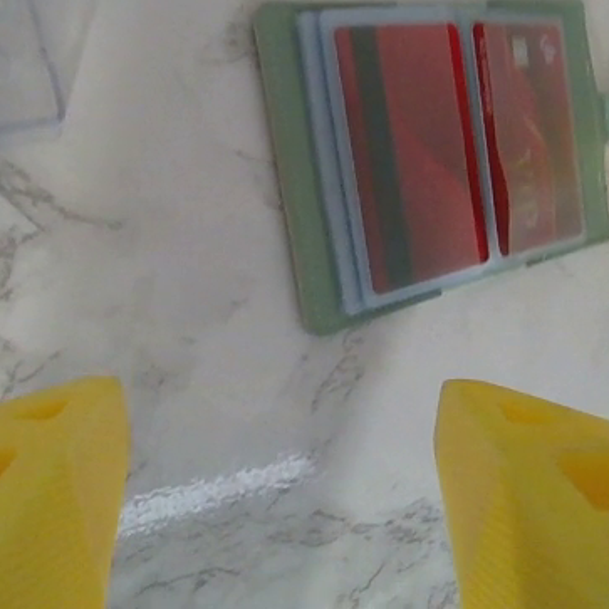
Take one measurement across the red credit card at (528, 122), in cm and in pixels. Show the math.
True span ≈ 8.6 cm
Endpoints: (516, 24), (543, 246)
Apparent span = √((543 - 516)² + (246 - 24)²) = 224 px
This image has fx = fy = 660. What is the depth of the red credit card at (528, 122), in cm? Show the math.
Distance = focal length · true span / apparent span = 660 · 8.6 / 224 = 25.3 cm
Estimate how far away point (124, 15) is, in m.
0.183
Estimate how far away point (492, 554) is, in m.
0.072
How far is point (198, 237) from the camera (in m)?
0.192
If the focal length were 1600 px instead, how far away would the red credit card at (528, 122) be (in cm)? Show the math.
Distance = focal length · true span / apparent span = 1600 · 8.6 / 224 = 61.4 cm
